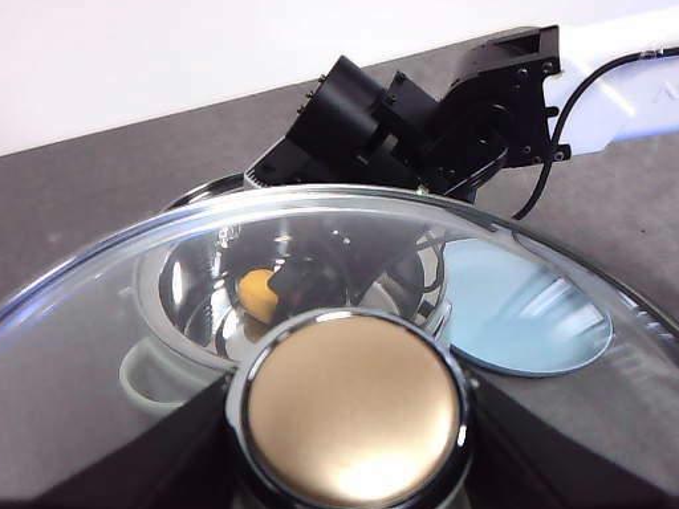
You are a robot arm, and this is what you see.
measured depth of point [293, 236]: 207 mm
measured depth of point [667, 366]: 175 mm
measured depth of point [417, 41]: 1055 mm
